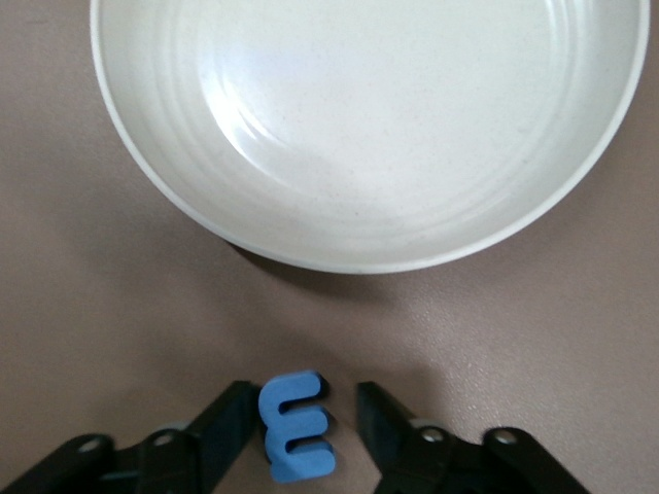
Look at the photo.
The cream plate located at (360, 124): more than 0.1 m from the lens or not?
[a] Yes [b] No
a

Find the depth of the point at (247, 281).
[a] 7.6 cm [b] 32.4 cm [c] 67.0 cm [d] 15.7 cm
d

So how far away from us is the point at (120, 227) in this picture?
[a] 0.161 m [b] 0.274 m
a

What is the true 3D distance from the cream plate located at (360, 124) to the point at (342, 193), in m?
0.030 m

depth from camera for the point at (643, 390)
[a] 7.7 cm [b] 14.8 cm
b

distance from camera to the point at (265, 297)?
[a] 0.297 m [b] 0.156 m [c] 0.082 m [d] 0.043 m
b

